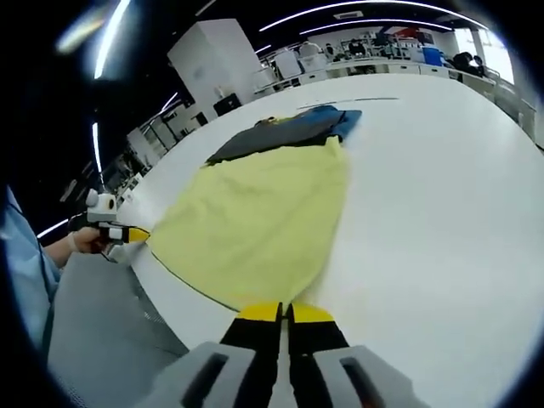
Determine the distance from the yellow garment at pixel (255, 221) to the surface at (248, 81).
2.960 meters
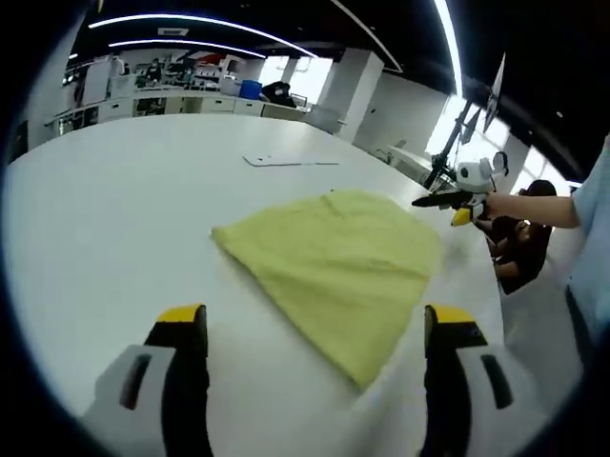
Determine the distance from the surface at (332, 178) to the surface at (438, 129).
4.814 meters
